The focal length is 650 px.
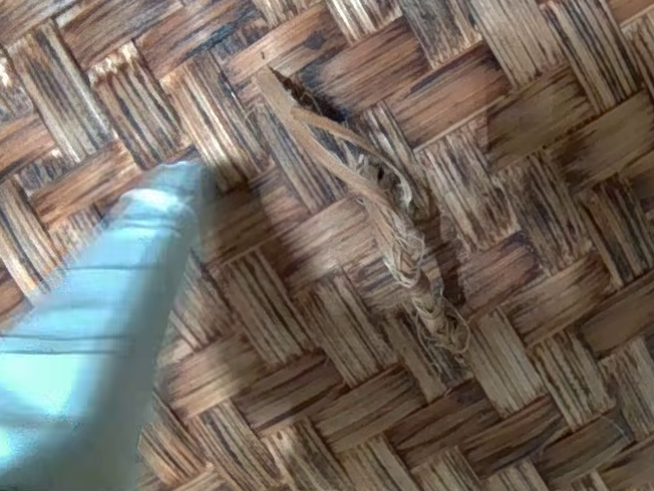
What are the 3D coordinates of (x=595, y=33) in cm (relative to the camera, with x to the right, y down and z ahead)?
(5.8, -4.6, 13.4)

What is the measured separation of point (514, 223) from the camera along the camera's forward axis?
0.473 feet

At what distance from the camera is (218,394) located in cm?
15.9

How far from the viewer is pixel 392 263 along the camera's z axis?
0.147 m

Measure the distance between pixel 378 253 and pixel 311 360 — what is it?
0.030 metres

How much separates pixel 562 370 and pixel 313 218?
6.9 cm

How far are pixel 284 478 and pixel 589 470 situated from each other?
0.250ft

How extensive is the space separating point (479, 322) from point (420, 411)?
0.026 metres

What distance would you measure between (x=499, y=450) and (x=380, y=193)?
0.071m

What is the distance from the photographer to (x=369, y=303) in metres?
0.150

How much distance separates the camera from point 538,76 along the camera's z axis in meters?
0.137

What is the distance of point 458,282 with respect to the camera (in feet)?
0.486

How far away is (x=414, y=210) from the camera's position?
5.67 inches

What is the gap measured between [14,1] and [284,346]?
9.4cm

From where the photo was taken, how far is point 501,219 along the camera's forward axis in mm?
144

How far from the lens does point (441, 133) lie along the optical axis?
0.460 feet

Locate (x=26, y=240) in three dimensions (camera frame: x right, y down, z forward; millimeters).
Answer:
(-67, -1, 153)

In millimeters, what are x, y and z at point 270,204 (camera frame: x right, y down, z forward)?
(-12, -9, 146)
